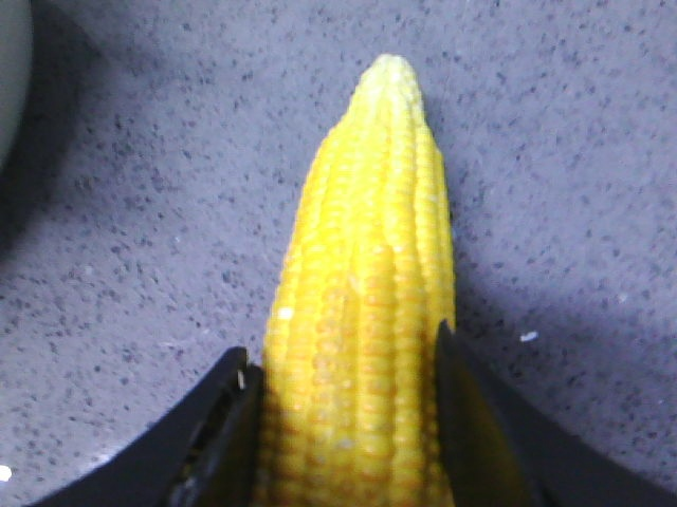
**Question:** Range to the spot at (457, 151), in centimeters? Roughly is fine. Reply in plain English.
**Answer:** In this image, the depth of the spot at (457, 151) is roughly 19 cm.

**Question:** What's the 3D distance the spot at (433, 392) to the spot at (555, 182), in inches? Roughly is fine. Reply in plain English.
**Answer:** Straight-line distance, the spot at (433, 392) to the spot at (555, 182): 5 in.

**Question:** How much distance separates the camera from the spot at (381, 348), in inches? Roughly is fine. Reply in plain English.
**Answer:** The range from the camera to the spot at (381, 348) is 4 in.

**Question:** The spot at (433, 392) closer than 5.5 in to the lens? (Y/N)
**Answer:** Y

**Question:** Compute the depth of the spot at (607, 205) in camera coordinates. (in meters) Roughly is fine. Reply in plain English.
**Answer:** Seen from the camera, the spot at (607, 205) lies at a depth of 0.17 m.

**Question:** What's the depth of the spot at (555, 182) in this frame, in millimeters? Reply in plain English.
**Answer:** Measured from the camera, the spot at (555, 182) is 179 mm away.

